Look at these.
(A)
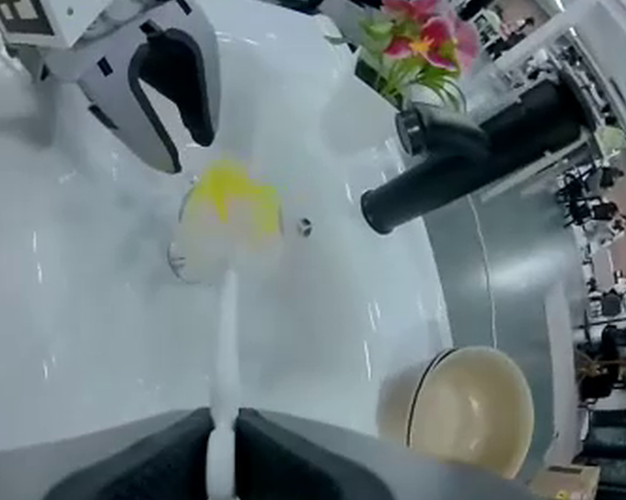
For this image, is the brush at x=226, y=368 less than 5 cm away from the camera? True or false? False.
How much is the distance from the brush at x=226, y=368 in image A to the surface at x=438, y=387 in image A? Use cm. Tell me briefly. I get 20.7 cm.
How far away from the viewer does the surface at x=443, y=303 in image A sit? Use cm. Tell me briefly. Around 29.5 cm.
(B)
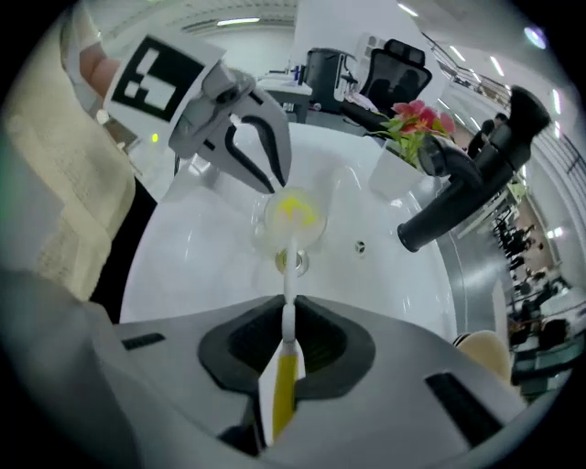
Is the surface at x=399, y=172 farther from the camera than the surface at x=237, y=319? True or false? True.
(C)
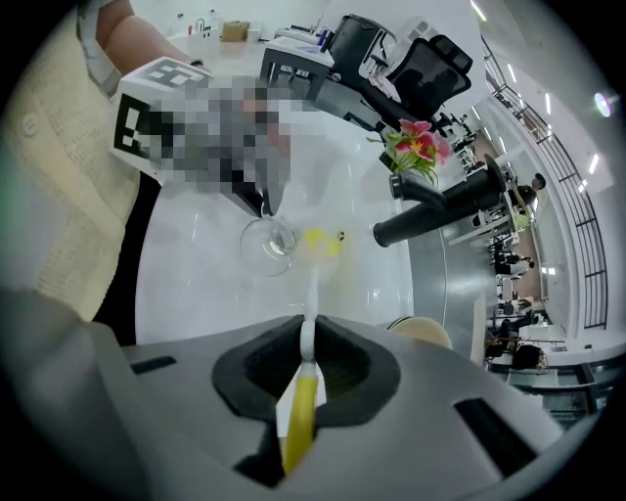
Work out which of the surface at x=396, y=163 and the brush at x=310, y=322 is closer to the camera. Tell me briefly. The brush at x=310, y=322, by the look of it.
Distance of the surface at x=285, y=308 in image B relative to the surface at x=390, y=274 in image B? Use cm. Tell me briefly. 13.3 cm
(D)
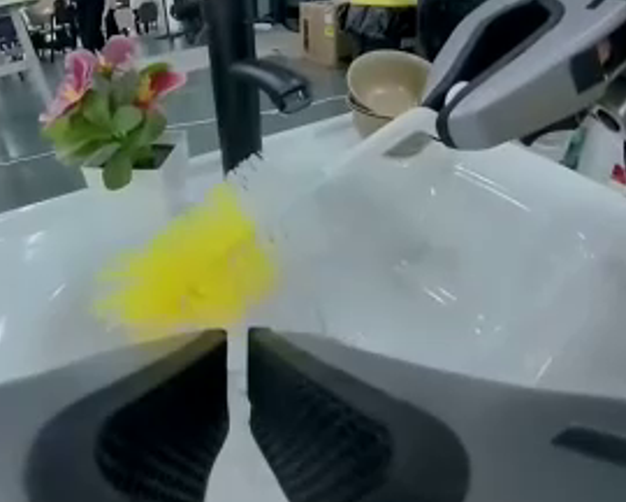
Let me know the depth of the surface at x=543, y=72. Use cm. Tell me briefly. Somewhere near 12.5 cm.
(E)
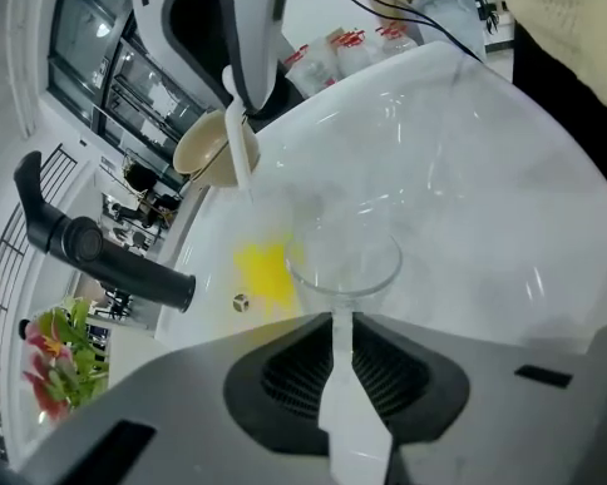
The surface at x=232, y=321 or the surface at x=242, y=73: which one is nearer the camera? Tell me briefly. That's the surface at x=242, y=73.
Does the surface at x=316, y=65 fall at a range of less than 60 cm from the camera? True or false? False.
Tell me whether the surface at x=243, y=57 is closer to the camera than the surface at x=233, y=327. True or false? True.
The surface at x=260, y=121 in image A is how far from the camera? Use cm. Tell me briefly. About 25.7 cm.
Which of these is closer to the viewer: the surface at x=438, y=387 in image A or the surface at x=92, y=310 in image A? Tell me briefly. Looks like the surface at x=92, y=310 in image A.
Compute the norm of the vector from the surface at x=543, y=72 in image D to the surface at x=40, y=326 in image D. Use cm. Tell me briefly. They're about 31.1 cm apart.
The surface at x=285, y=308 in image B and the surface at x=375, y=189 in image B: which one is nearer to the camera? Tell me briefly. The surface at x=285, y=308 in image B sits closer.
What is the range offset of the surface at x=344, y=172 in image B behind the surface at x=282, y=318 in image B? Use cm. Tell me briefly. About 13.7 cm further away.
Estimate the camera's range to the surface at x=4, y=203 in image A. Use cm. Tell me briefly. Roughly 10.8 cm from the viewpoint.
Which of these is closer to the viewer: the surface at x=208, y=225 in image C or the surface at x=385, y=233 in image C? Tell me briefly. Pretty sure it's the surface at x=208, y=225 in image C.
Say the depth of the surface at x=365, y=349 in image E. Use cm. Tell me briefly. The surface at x=365, y=349 in image E sits about 9.2 cm away.
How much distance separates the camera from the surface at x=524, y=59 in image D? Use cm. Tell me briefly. The depth is 13.3 cm.
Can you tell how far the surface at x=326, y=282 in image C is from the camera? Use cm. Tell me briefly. 20.7 cm from the camera.
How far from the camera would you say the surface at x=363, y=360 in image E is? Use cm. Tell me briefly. 9.2 cm.
